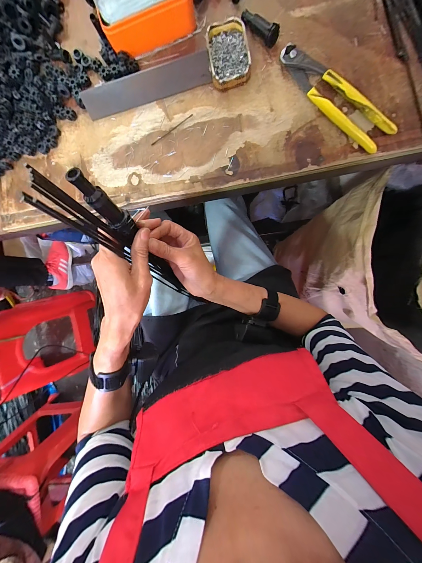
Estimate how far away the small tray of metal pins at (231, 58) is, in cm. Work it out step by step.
Edges: (222, 22), (235, 87)
True span parallel to the image plane ≈ 10.5 cm
Span in the image = √((235 − 222)² + (87 − 22)²) = 66 px
Focal length ≈ 210 px
Depth = focal length × true span ÷ span in the image = 210 × 10.5 ÷ 66 = 33.4 cm
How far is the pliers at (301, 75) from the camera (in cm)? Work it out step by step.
Edges: (289, 44), (387, 134)
True span parallel to the image plane ≈ 20.0 cm
Span in the image = √((387 − 289)² + (134 − 44)²) = 133 px
Depth = focal length × true span ÷ span in the image = 210 × 20.0 ÷ 133 = 31.6 cm
